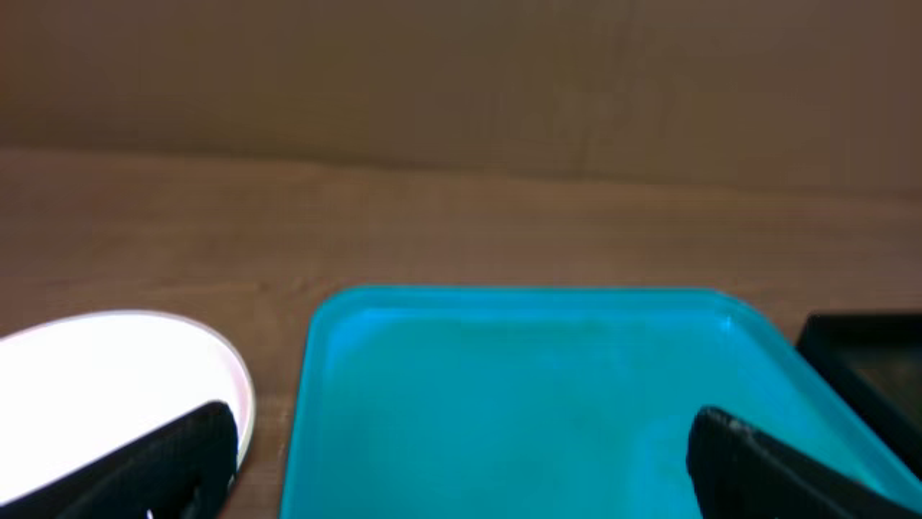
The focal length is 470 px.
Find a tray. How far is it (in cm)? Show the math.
Pixel: (533, 389)
Opposite edges: (297, 402), (842, 402)
Apparent span = 842 - 297 = 545 px
True span ~ 41.0 cm
Distance = focal length * true span / apparent span = 470 * 41.0 / 545 = 35.4 cm
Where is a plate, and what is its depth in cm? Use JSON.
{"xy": [100, 376], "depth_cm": 30.3}
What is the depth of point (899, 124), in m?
0.704
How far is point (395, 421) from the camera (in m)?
0.316
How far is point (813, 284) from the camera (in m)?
0.532
